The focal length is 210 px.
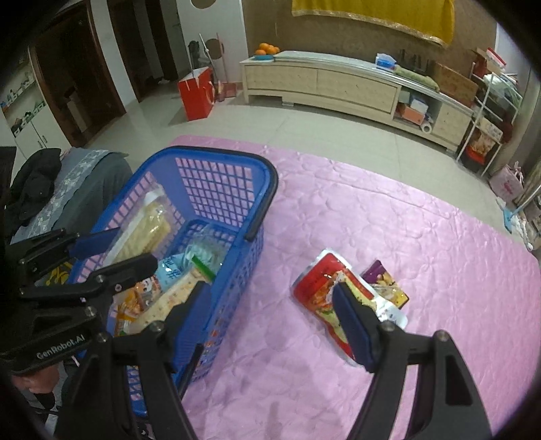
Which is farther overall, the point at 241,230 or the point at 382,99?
the point at 382,99

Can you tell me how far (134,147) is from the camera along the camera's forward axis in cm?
128.6

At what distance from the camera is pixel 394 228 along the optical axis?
283mm

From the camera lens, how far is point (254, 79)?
1217mm

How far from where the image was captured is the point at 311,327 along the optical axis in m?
0.222

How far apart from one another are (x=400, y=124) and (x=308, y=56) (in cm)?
76.7

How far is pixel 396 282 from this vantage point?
9.42 inches

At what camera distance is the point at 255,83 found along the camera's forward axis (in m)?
1.244

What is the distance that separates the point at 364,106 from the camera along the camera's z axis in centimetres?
109.8

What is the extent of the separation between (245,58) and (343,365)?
204.8 cm

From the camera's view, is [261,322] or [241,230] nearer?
[241,230]

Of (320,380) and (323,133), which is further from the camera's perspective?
(323,133)

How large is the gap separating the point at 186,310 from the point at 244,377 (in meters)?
0.176

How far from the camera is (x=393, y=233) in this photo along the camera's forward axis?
27.9cm

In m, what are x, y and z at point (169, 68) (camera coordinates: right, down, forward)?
(-1.596, -2.535, 2.202)

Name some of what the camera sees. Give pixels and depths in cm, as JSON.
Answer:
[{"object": "small purple packet", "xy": [380, 272], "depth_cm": 23.8}, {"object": "pink tablecloth", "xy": [405, 220], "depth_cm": 28.8}]

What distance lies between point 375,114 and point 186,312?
1509mm

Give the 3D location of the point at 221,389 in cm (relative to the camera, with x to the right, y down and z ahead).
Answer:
(-5.8, 18.7, 18.6)
